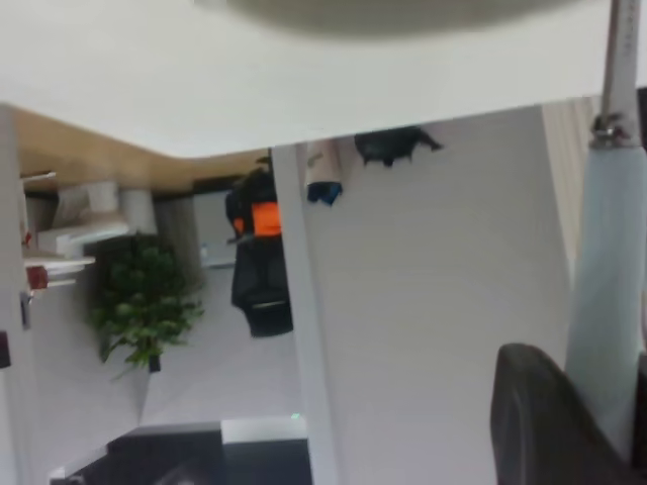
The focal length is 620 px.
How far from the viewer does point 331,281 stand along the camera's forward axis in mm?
1488

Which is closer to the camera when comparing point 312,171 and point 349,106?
point 349,106

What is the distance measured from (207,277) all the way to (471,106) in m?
4.96

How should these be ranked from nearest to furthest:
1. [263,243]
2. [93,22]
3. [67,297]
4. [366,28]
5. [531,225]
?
[93,22] → [366,28] → [531,225] → [263,243] → [67,297]

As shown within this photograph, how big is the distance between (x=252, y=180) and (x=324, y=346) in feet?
6.68

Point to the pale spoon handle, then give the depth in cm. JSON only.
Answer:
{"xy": [607, 283], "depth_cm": 10.5}

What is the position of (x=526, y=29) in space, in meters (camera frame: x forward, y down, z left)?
(0.389, -0.137, -0.122)

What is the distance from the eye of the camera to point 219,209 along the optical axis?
5465 millimetres

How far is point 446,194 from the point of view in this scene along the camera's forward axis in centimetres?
139.8

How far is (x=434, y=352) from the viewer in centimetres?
142.9

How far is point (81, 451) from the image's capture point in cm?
492.9

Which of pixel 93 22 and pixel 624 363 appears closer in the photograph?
pixel 624 363

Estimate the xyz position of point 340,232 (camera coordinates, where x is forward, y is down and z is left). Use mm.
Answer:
(1474, -41, -23)

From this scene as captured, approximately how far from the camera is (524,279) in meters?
1.37

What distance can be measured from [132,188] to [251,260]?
2099 mm

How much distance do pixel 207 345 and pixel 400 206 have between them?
13.732 ft

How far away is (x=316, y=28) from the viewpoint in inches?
13.78

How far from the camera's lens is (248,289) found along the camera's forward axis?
3.51 m
